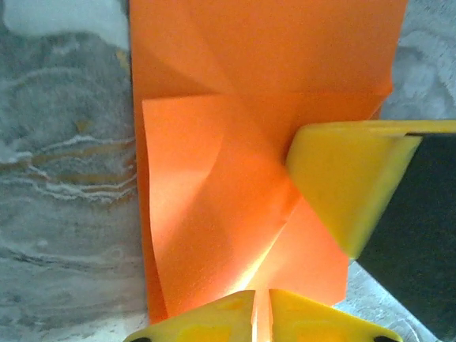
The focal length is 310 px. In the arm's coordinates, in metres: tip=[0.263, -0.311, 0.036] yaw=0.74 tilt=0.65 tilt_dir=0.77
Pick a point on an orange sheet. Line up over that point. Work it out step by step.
Orange sheet: at (273, 66)
Where the gripper would land: (226, 272)
Error right in the image: about 0.018 m
Error up in the image: about 0.066 m
Image right, in the arm's axes = (cos(yaw), sin(yaw)) = (cos(0.74), sin(0.74)) = (0.738, 0.674)
Image up, in the arm's axes = (-sin(yaw), cos(yaw)) = (-0.674, 0.738)
Move = error right * image right + error up * image up = 0.018 * (0.738, 0.674) + 0.066 * (-0.674, 0.738) = (-0.031, 0.061) m
New position = tip + move = (0.263, -0.311) + (-0.031, 0.061) = (0.232, -0.250) m
Distance to move = sqrt((-0.031)^2 + 0.061^2) = 0.068 m
Lined up before moving (within 0.02 m)? 0.068 >= 0.02, so no
